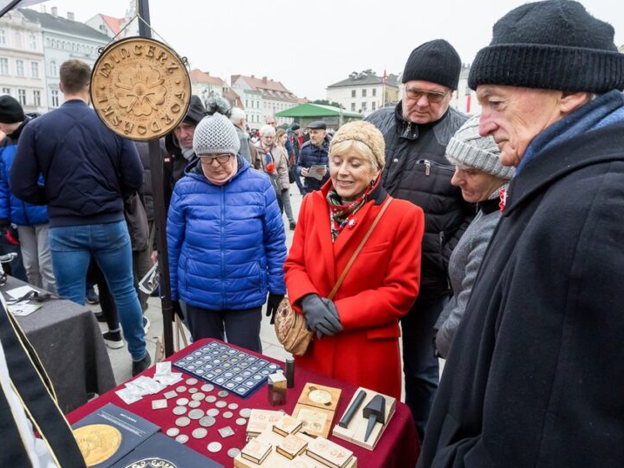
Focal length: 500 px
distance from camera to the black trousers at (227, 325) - 2118 millimeters
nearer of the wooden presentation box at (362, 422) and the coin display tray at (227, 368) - the wooden presentation box
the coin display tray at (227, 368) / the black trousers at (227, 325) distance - 596 millimeters
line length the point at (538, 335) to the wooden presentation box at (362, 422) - 567 millimeters
